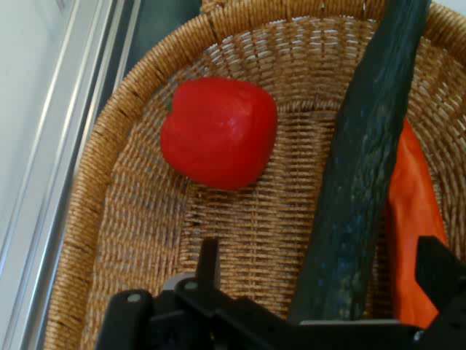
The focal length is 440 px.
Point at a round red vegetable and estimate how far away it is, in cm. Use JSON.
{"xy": [218, 130], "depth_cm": 25.7}
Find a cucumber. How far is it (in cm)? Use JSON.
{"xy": [364, 167], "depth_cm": 22.4}
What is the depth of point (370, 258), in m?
0.219
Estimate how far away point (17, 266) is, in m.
0.390
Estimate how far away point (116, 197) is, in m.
0.294
